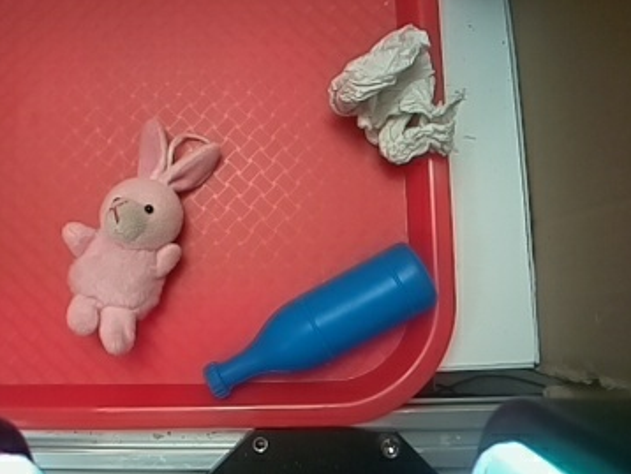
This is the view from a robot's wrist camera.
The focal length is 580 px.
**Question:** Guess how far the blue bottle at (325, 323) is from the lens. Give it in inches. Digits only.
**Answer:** 9.5

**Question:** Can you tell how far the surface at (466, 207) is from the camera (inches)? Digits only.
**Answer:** 11.3

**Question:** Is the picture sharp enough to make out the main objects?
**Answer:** Yes, the main objects are easy to make out, though the image is slightly soft.

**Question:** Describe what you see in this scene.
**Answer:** A red tray with a raised rim holds a pink plush bunny on the left, a blue bottle lying on its side near the lower right corner, and a crumpled off-white piece of paper or cloth at the upper right. To the right of the tray are a white strip and a brown surface, and parts of the gripper show along the bottom edge.

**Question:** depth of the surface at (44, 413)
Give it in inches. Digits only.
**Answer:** 9.6

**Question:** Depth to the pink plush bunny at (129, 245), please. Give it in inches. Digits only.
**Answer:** 9.3

